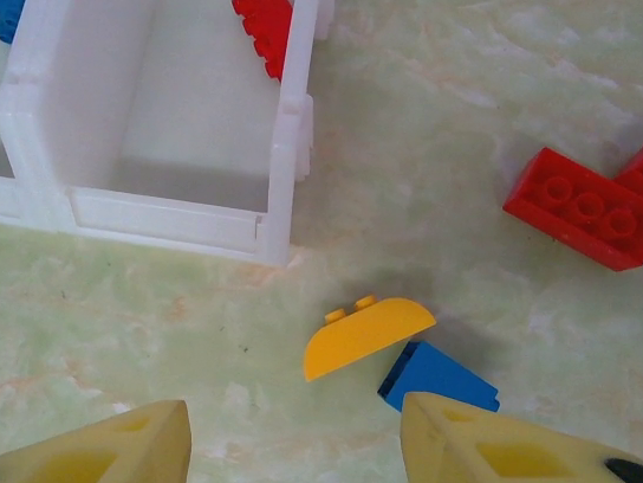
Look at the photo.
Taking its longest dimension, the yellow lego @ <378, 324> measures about 6 cm.
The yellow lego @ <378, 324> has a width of 2 cm.
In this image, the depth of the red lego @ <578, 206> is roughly 22 cm.
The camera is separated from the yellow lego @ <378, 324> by 21 cm.
